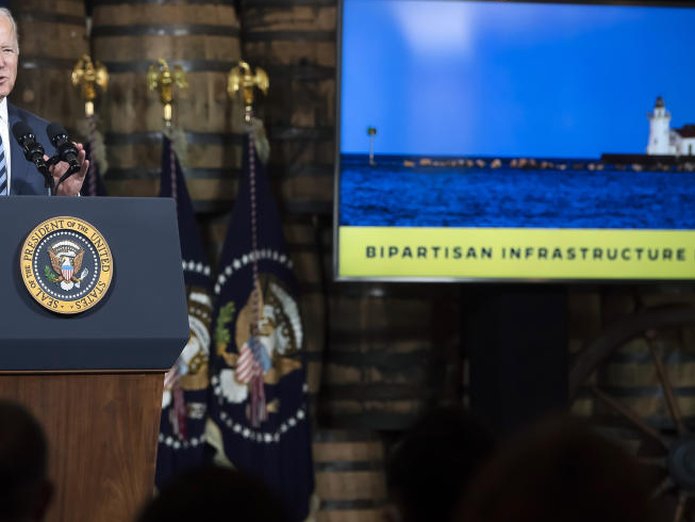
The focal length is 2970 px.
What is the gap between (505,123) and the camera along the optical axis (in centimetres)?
1066

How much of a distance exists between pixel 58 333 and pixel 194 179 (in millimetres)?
5532

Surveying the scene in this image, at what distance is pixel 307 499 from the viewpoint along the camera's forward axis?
11.0 metres

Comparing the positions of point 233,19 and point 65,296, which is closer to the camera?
point 65,296

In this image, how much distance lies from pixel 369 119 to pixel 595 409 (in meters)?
2.10

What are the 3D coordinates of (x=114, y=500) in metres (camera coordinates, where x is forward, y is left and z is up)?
(5.82, 0.46, -0.47)

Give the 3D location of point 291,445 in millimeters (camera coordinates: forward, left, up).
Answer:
(10971, 208, -682)

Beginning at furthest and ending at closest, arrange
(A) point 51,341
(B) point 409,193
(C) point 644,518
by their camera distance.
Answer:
(B) point 409,193
(A) point 51,341
(C) point 644,518

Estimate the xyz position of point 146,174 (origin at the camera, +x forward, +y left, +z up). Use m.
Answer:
(11.17, 0.76, 0.33)

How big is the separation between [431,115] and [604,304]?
1.83m

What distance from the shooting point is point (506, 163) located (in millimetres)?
10644

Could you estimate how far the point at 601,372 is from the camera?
11.9 metres

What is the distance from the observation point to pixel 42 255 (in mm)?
5720

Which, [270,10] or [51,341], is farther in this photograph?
[270,10]

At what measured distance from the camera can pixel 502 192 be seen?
34.9 feet

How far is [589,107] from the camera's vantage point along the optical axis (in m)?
10.8

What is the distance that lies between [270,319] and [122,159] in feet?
2.74

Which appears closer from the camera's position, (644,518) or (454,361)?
(644,518)

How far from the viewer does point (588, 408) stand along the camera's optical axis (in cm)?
1191

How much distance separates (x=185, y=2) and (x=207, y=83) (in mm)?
343

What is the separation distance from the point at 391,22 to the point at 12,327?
5056 mm

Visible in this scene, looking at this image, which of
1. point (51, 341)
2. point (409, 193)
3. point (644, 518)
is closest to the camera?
point (644, 518)

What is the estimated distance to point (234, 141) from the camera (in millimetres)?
11335
